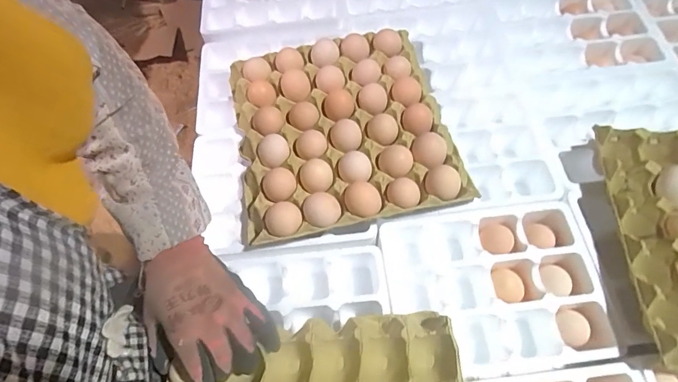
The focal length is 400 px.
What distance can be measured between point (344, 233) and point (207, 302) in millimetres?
191

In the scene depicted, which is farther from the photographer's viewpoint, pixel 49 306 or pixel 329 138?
pixel 329 138

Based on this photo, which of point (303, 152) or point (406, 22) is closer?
point (303, 152)

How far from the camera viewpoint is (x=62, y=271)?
22.6cm

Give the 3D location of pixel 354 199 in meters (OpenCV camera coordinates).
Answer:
(0.018, 0.010, 0.457)

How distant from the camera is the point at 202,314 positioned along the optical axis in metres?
0.35

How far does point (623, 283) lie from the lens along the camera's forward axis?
1.483 feet

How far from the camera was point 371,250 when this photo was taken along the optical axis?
0.48 metres

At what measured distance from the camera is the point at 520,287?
49.0cm

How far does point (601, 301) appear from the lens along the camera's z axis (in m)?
0.45

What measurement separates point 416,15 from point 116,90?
491mm

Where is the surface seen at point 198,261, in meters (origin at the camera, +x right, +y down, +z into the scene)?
(-0.134, 0.067, 0.377)

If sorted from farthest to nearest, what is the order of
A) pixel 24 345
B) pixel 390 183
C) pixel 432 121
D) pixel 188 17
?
pixel 188 17 > pixel 432 121 > pixel 390 183 > pixel 24 345

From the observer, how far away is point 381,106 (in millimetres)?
551

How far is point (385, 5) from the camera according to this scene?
0.67 metres

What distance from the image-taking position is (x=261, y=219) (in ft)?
1.55

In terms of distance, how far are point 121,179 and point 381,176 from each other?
0.904 feet

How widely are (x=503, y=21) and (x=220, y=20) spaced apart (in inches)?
18.57

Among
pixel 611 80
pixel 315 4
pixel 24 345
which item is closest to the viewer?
pixel 24 345

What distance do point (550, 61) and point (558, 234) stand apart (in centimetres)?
28.0

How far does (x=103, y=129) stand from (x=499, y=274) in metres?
0.46

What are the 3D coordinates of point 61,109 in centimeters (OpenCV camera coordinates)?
(-18.9, -5.5, 26.9)

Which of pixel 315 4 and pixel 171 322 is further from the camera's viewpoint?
pixel 315 4
